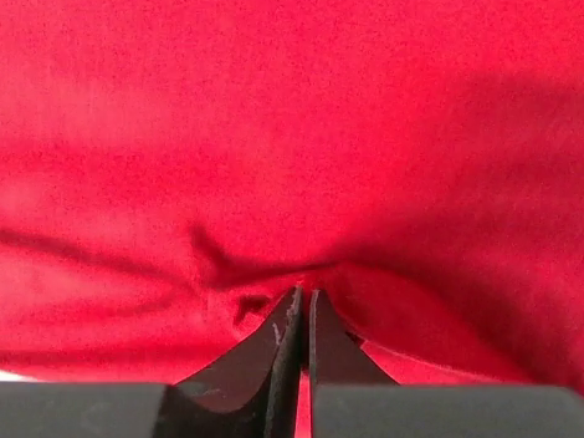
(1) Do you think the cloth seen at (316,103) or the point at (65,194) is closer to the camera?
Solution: The cloth seen at (316,103), I think.
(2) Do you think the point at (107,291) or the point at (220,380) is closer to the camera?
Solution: The point at (220,380), I think.
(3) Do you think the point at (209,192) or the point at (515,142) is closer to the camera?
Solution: The point at (515,142), I think.
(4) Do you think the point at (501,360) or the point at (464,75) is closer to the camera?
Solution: The point at (464,75), I think.
